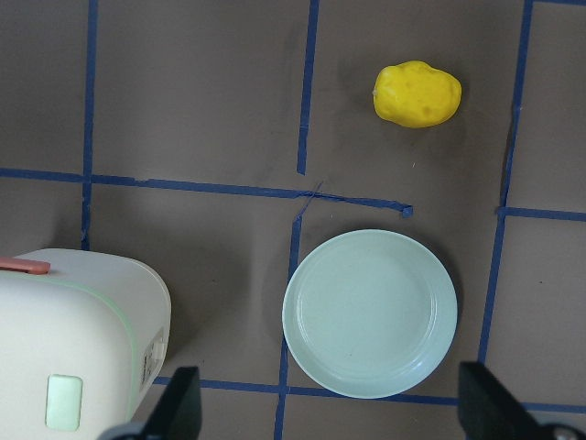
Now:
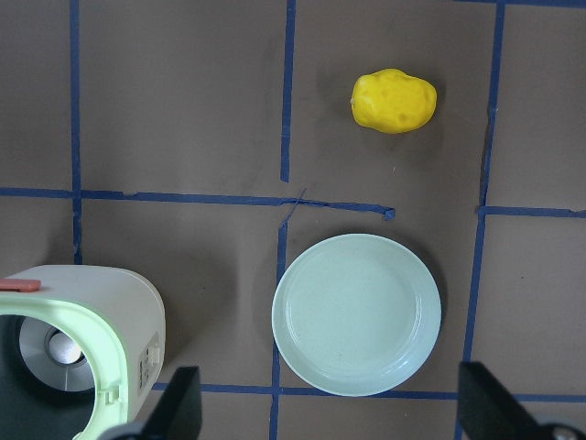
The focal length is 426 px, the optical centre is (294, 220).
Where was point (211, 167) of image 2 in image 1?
[226, 156]
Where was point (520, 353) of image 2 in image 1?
[536, 360]
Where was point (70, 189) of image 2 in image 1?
[80, 173]
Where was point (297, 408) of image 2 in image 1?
[303, 408]
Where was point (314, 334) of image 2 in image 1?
[325, 332]
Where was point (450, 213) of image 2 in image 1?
[470, 212]
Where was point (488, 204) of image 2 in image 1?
[508, 205]
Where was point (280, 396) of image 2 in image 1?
[287, 395]
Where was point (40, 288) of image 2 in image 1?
[49, 271]
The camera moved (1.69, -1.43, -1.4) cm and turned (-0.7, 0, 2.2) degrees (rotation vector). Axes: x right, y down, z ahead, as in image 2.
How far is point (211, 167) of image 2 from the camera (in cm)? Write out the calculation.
Match in image 1: (226, 156)
Lens distortion: small
Without the rotation = (226, 156) rotated by (0.7, 0, -2.2) degrees = (223, 153)
Parallax in y = 153 - 167 = -14 px
Pixels from centre = 153 - 220 = -67 px
Depth = (focal length × move down - pixels from centre × move ahead) / parallax = (426 × (-1.43) - (-67) × (-1.4)) / (-14) = (-609.18 - 93.8) / (-14) = -702.98 / (-14) = 50.2 cm
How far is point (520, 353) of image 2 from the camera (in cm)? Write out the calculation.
Match in image 1: (536, 360)
Lens distortion: small
Without the rotation = (536, 360) rotated by (0.7, 0, -2.2) degrees = (540, 345)
Parallax in x = 540 - 520 = 20 px
Pixels from centre = 540 - 294 = 246 px
Depth = (focal length × move right - pixels from centre × move ahead) / parallax = (426 × 1.69 - 246 × (-1.4)) / 20 = (719.94 - (-344.4)) / 20 = 1064.34 / 20 = 53.2 cm
